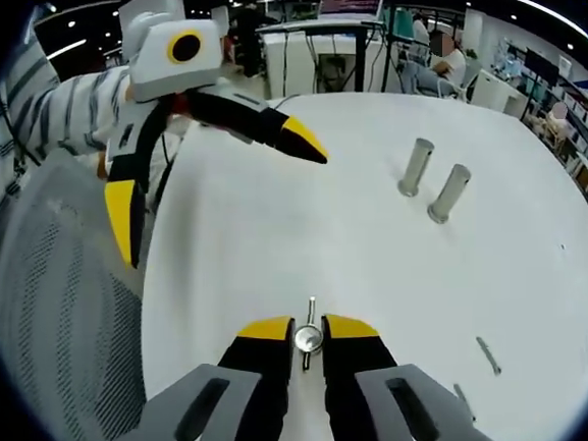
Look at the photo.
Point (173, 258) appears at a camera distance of 19 centimeters.
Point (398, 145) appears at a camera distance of 28 centimeters.
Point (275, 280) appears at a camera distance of 17 centimeters.
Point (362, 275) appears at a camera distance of 17 centimeters.
